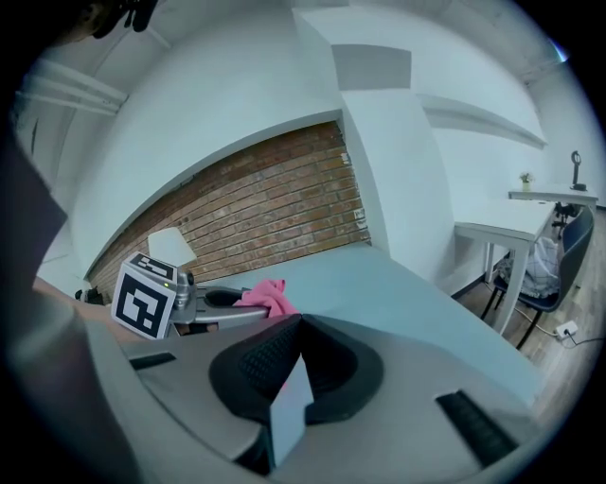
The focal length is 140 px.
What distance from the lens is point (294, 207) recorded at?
72.2cm

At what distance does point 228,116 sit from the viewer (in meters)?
0.509

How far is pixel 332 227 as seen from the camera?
0.730 m

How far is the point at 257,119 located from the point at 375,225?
2.411ft

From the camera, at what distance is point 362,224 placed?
717 mm

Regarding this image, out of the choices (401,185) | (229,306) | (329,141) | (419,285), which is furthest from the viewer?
(329,141)

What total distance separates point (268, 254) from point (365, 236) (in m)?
0.536

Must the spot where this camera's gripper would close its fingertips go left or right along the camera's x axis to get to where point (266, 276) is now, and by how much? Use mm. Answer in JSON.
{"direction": "left", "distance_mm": 163}

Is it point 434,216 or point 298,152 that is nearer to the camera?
point 434,216

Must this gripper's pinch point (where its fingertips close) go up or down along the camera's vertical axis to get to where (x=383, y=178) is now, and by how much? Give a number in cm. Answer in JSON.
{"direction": "up", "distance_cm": 30.4}

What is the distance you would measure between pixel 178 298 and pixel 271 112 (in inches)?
29.41

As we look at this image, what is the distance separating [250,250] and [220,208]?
0.298 m

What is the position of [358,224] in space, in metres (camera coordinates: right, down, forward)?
(0.291, -0.087, 0.718)

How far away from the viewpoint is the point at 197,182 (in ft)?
2.327

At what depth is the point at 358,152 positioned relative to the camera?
1.787ft

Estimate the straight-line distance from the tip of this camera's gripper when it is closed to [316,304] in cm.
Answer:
27.3

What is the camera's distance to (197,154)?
1.807 feet

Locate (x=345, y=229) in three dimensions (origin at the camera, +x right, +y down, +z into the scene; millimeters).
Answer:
(221, -62, 727)

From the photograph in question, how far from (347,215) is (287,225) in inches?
12.62

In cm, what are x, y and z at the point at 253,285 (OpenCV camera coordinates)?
(-21.2, 19.3, 57.7)

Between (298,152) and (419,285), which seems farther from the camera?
(298,152)

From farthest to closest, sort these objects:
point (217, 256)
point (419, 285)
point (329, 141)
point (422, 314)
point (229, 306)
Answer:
point (217, 256) > point (329, 141) > point (419, 285) > point (422, 314) > point (229, 306)

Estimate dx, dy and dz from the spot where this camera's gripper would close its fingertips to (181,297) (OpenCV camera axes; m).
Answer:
(-0.143, 0.017, 0.032)

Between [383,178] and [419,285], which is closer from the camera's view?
[419,285]

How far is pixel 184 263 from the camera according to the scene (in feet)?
1.530

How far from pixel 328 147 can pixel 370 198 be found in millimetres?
340

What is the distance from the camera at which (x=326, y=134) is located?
0.633 meters
